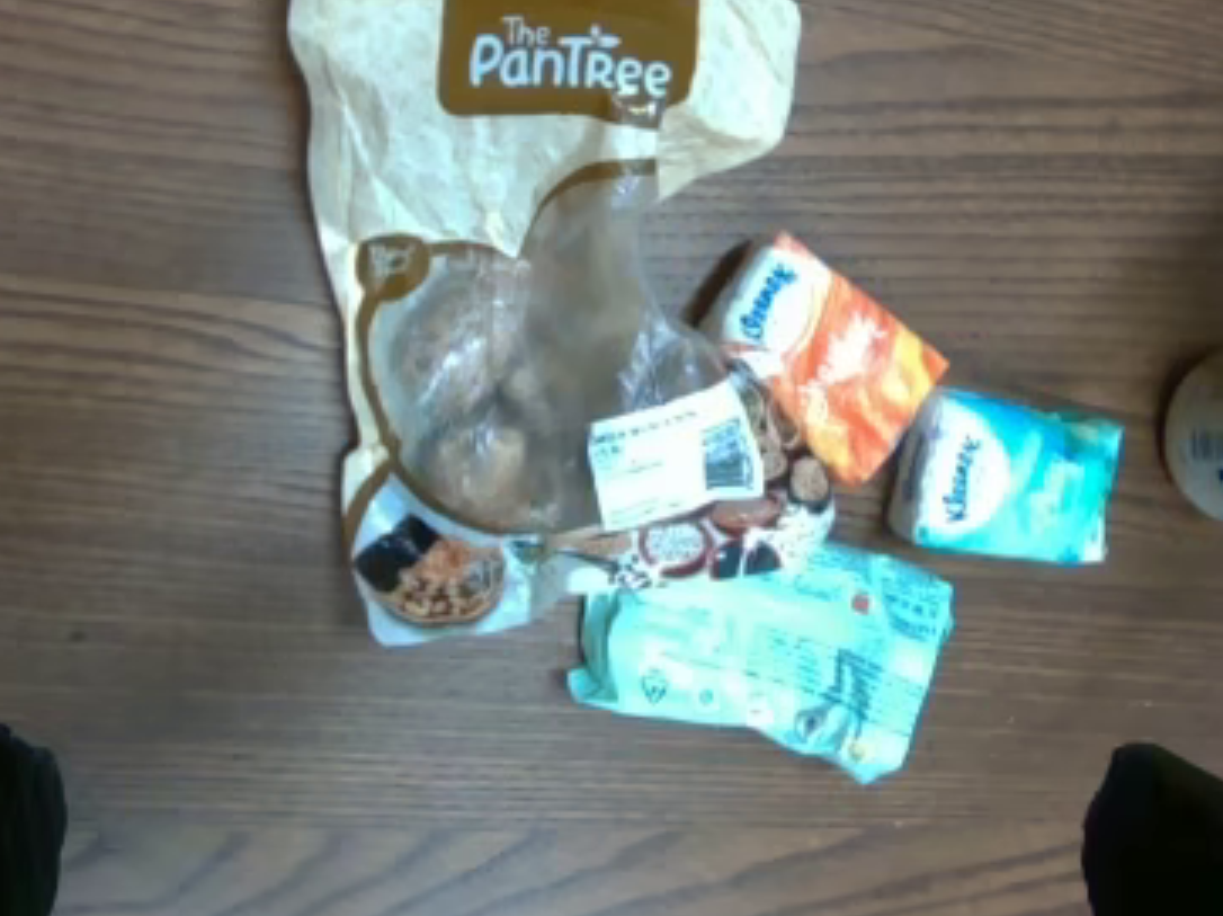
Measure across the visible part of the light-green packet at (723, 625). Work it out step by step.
True size ≈ 10.6 cm
Endpoints: (606, 592), (927, 684)
Size in the image = √((927 - 606)² + (684 - 592)²) = 334 px
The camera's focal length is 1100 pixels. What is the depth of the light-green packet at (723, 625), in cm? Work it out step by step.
Depth = focal length × true size / size in the image = 1100 × 10.6 / 334 = 34.9 cm
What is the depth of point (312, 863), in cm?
33.7
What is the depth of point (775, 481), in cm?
32.5
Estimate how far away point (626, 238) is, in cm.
30.2
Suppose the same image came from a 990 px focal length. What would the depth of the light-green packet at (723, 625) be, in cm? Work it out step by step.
Depth = focal length × true size / size in the image = 990 × 10.6 / 334 = 31.4 cm
